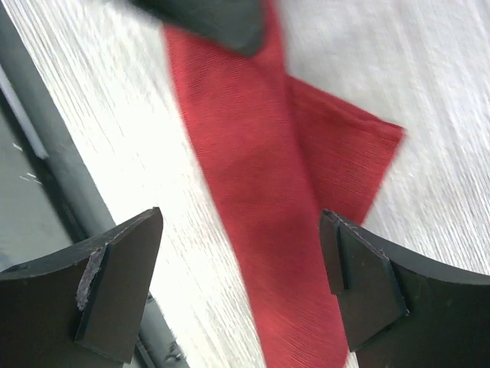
<question>Please estimate how far the cloth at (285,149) lies ahead of the gripper tips along its pointing axis. Report lengths in mm.</question>
<answer>40 millimeters</answer>
<question>So if I just push forward from here, do I pass within 50 millimeters of the cloth? True or false?</question>
<answer>true</answer>
